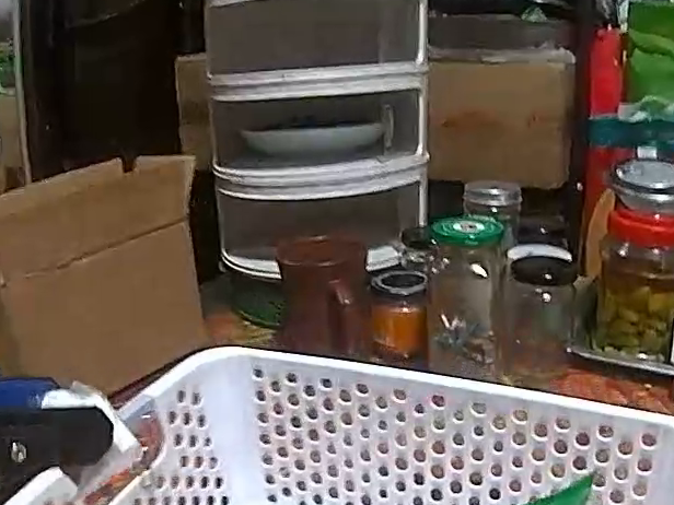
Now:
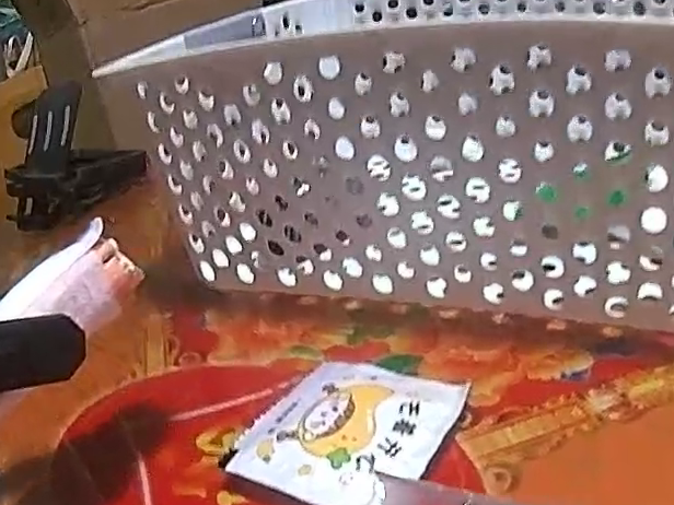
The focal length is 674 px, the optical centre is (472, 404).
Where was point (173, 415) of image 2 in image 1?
out of view
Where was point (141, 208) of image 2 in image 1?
out of view
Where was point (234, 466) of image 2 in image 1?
out of view
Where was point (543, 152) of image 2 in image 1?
out of view
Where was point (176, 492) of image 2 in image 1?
out of view
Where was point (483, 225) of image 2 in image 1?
out of view
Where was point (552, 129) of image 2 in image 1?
out of view
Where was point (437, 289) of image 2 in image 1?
out of view
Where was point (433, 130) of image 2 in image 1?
out of view
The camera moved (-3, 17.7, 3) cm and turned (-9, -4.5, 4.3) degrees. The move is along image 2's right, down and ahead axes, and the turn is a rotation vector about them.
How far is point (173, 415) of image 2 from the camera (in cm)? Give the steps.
Match in image 1: out of view, so can't triangulate
Depth by eye: about 24.6 cm
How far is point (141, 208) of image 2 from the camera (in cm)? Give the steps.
Match in image 1: out of view, so can't triangulate
Depth by eye: about 43.1 cm
